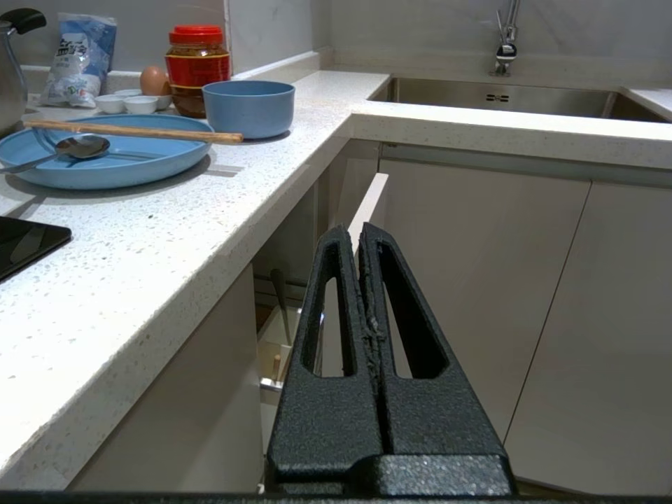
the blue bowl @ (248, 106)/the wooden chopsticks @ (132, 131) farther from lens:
blue bowl
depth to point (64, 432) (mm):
195
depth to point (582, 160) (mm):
667
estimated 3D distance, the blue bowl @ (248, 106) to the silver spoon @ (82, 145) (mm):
190
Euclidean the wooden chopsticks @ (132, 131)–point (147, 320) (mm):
288
